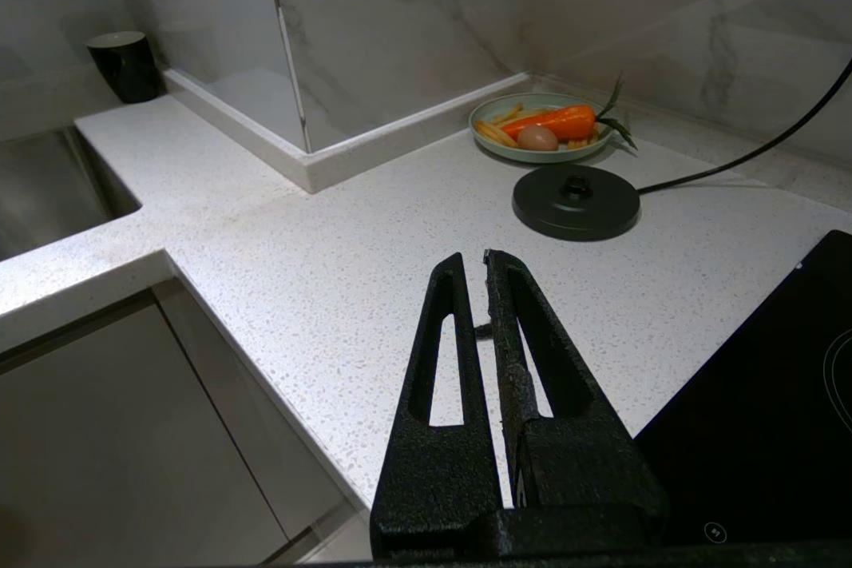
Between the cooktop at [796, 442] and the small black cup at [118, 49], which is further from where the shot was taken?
small black cup
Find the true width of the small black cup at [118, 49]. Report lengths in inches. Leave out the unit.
3.2
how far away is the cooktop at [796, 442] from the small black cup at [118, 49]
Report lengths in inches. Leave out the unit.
38.4
